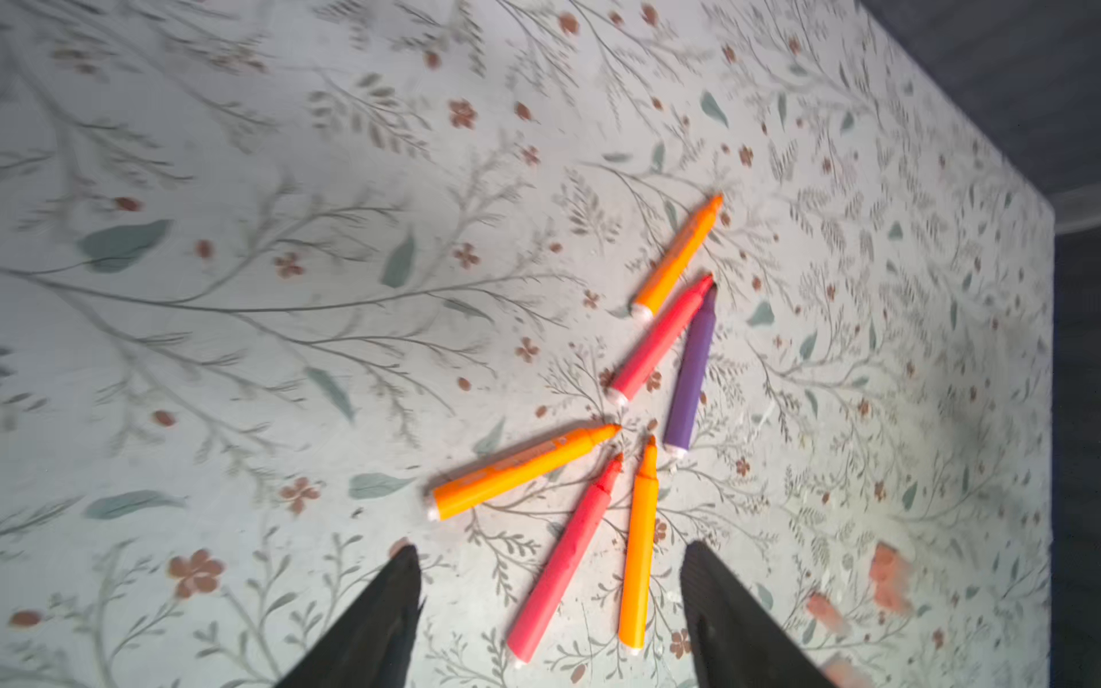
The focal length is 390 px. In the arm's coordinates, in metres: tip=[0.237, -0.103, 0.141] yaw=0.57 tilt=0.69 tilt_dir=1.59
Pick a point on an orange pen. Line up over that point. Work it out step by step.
Orange pen: at (640, 545)
Spot straight below the gripper: (453, 470)
Error right in the image: about 0.114 m
Error up in the image: about -0.050 m
Image right, in the arm's axes = (cos(yaw), sin(yaw)) = (cos(0.57), sin(0.57)) = (0.842, 0.540)
Image up, in the arm's axes = (-sin(yaw), cos(yaw)) = (-0.540, 0.842)
Move = error right * image right + error up * image up = 0.114 * (0.842, 0.540) + (-0.050) * (-0.540, 0.842) = (0.123, 0.019) m
Target = tip + move = (0.237, -0.103) + (0.123, 0.019) = (0.360, -0.084) m
Length of the move = sqrt(0.123^2 + 0.019^2) = 0.124 m
Lined up already (within 0.02 m)? 0.124 >= 0.02, so no
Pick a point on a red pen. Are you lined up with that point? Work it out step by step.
Red pen: at (566, 556)
Spot straight below the gripper: (453, 470)
Error right in the image: about 0.063 m
Error up in the image: about -0.049 m
Image right, in the arm's axes = (cos(yaw), sin(yaw)) = (cos(0.57), sin(0.57)) = (0.842, 0.540)
Image up, in the arm's axes = (-sin(yaw), cos(yaw)) = (-0.540, 0.842)
Move = error right * image right + error up * image up = 0.063 * (0.842, 0.540) + (-0.049) * (-0.540, 0.842) = (0.080, -0.007) m
Target = tip + move = (0.237, -0.103) + (0.080, -0.007) = (0.317, -0.110) m
Length of the move = sqrt(0.080^2 + (-0.007)^2) = 0.080 m
Lined up (within 0.02 m)? 0.080 >= 0.02, so no
